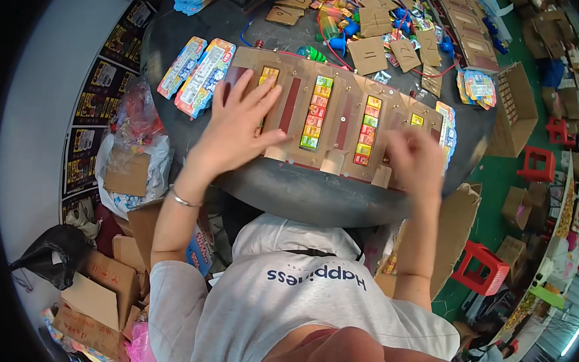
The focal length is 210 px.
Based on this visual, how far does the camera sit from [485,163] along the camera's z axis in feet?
4.033

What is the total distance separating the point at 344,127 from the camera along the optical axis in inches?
12.68

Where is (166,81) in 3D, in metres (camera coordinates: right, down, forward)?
(-0.286, -0.219, 0.362)

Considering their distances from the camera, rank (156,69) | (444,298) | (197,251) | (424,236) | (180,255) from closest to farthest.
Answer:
(424,236), (180,255), (156,69), (197,251), (444,298)

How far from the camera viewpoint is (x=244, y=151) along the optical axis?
0.270 m

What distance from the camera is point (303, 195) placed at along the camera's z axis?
15.69 inches

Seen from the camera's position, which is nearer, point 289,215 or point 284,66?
point 284,66

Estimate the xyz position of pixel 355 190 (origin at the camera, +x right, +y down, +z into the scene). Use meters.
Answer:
(0.132, 0.019, 0.400)

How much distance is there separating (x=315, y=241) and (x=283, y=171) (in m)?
0.164

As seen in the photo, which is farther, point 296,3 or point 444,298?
point 444,298

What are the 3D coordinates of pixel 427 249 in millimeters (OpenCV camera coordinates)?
(243, 126, 291)

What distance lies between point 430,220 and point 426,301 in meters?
0.153

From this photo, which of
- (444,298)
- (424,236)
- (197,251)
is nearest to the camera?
(424,236)

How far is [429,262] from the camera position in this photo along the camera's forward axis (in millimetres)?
301

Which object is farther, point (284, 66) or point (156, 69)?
point (156, 69)

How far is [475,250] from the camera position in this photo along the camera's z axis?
111.9 centimetres

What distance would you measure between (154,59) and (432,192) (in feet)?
2.139

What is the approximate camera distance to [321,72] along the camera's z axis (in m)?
0.305

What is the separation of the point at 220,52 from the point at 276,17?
0.479 feet

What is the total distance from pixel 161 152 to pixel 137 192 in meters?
0.220

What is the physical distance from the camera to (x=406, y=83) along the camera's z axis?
14.18 inches

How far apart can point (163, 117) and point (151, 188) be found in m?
0.560

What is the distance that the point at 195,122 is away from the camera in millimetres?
380
